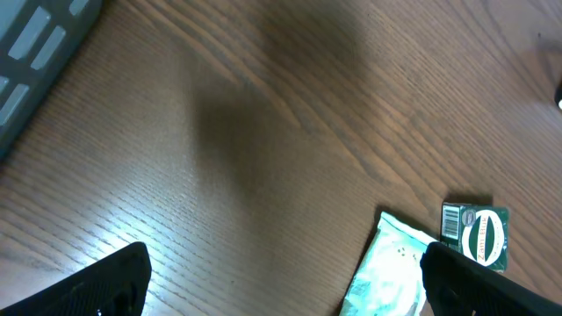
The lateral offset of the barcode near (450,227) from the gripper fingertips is 16.5 cm right.
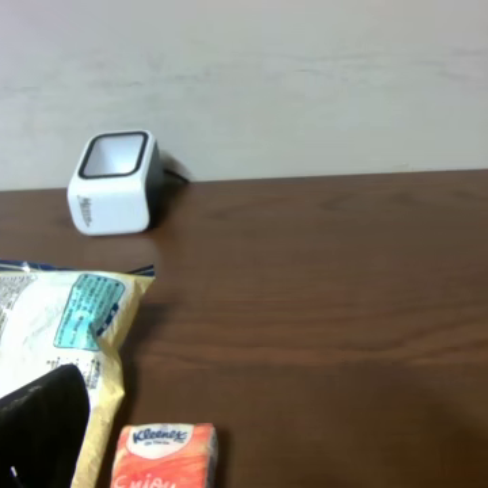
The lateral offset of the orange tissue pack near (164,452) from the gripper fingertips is 7.1 cm left.
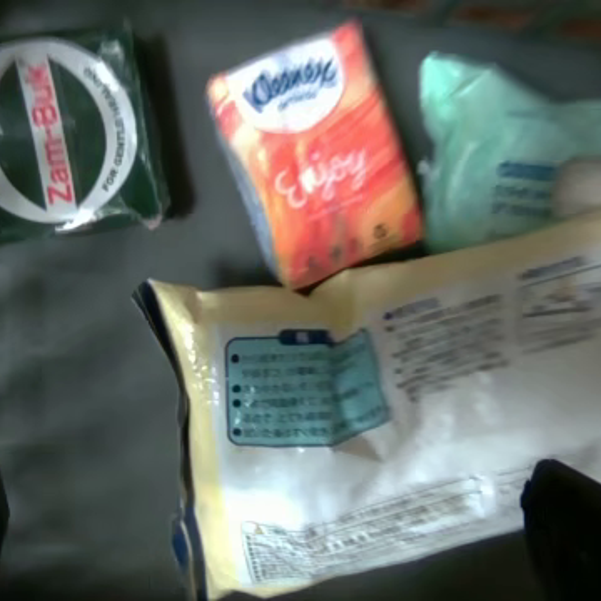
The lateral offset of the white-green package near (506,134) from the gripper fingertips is 8.1 cm right.
